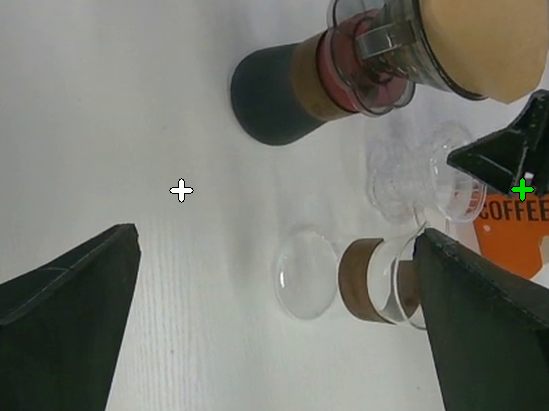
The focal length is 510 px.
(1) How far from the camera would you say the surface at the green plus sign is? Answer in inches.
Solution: The surface at the green plus sign sits about 18.6 in away.
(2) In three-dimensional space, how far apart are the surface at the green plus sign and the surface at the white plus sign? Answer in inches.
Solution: Estimated: 12.2 in.
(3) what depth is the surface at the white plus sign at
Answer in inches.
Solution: I'd estimate 16.4 in.
